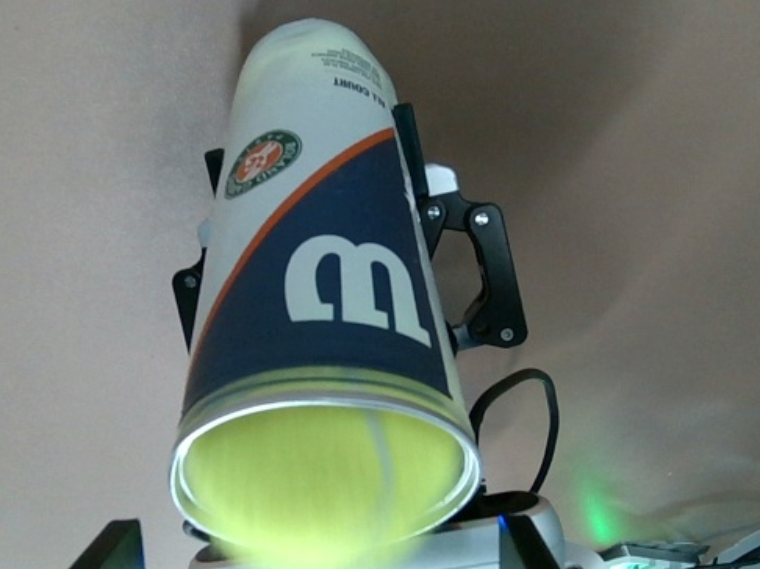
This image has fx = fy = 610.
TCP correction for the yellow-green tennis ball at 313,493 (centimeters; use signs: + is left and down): (0.2, -1.4)
